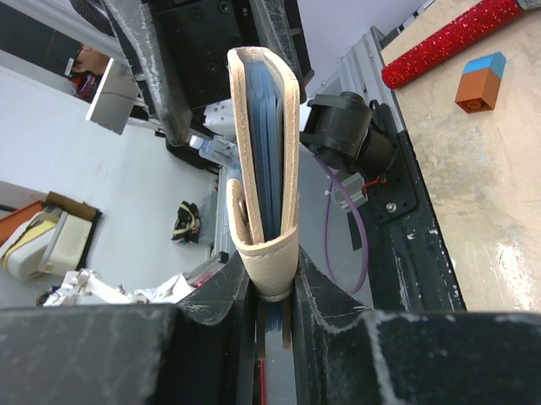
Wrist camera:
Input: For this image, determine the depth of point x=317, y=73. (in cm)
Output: 70.2 cm or so.
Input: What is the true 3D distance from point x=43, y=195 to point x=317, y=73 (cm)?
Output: Around 221.4 cm.
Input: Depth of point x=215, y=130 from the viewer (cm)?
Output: 51.8 cm.
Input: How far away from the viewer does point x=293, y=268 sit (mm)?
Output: The depth is 101 mm.
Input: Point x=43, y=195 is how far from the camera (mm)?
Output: The depth is 2181 mm.
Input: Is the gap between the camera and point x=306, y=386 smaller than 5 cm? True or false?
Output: false
